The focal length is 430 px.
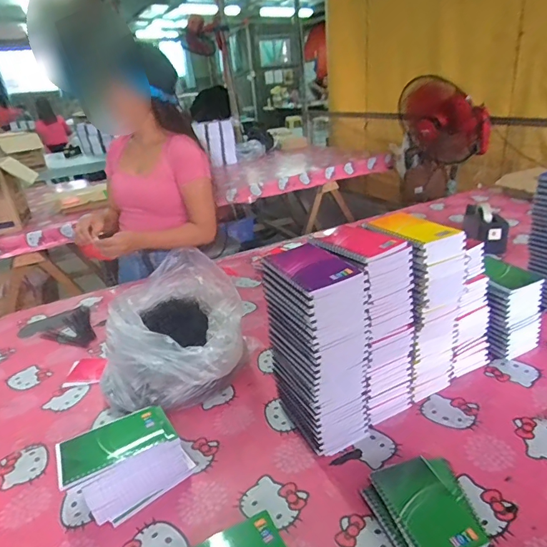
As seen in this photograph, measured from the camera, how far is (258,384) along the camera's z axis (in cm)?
80.4

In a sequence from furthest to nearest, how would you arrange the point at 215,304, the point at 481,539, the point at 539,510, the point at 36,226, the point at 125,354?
the point at 36,226 → the point at 215,304 → the point at 125,354 → the point at 539,510 → the point at 481,539

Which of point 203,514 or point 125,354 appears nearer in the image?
point 203,514

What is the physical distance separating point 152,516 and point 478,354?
618 millimetres

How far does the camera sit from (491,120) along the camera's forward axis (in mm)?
2283

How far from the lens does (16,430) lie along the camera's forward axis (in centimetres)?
76.3

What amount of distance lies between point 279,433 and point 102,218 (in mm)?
950

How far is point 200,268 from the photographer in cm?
83.7

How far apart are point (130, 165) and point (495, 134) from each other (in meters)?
1.901

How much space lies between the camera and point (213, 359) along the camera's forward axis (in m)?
0.660

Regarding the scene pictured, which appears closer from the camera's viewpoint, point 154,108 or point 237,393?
point 237,393

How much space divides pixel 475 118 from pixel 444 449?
2.145m

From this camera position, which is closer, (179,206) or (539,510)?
(539,510)

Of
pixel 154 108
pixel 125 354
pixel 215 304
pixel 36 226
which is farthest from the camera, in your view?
pixel 36 226

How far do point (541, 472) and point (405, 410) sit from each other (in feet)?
0.647

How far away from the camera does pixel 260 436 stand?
27.24 inches

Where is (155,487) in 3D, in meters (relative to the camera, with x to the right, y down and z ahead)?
(-0.164, 0.297, 0.591)

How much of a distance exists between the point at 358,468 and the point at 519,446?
24.7cm

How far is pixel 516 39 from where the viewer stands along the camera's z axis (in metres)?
2.291

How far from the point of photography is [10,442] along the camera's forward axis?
29.05 inches

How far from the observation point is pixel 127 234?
1.430 m

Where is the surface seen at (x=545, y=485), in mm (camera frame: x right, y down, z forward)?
(364, 284, 572)

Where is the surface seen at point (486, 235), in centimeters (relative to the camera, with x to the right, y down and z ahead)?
(63.7, -11.5, 127.5)
